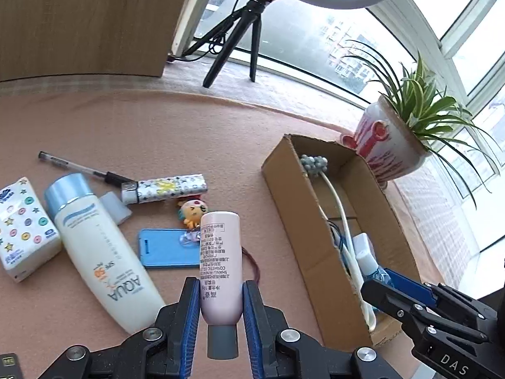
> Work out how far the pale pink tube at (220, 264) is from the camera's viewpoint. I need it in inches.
Approximately 4.4 inches.
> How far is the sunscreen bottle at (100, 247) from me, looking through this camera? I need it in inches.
Approximately 6.8 inches.
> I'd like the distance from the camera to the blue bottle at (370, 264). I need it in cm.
Roughly 27.5 centimetres from the viewpoint.
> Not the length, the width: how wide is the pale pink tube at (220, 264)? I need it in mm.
About 18 millimetres.
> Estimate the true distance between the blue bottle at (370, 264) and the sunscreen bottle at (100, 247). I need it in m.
Roughly 0.297 metres in a straight line.
